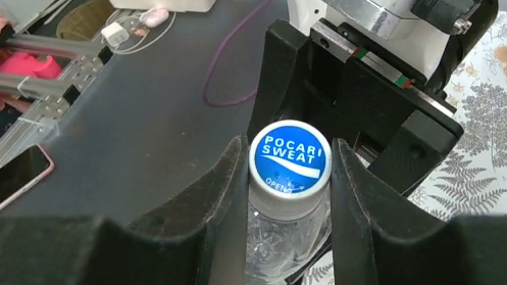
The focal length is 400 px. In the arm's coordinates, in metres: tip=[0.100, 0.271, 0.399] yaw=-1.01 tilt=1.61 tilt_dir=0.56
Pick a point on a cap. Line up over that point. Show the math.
Cap: at (290, 160)
Going straight down, the gripper lands at: (294, 145)
Offset right in the picture ~ 0.001 m
Offset up in the picture ~ -0.014 m
Picture right, in the arm's axes = (cos(yaw), sin(yaw)) = (cos(-1.01), sin(-1.01)) = (0.532, -0.847)
Picture up, in the arm's axes = (-sin(yaw), cos(yaw)) = (0.847, 0.532)
Move = offset right * picture right + offset up * picture up = 0.001 * (0.532, -0.847) + (-0.014) * (0.847, 0.532) = (-0.011, -0.008) m
Goal = tip + move = (0.100, 0.271) + (-0.011, -0.008) = (0.089, 0.263) m
Distance to move = sqrt((-0.011)**2 + (-0.008)**2) = 0.014 m
Lined up before the move (within 0.02 m)? 0.014 < 0.02, so yes
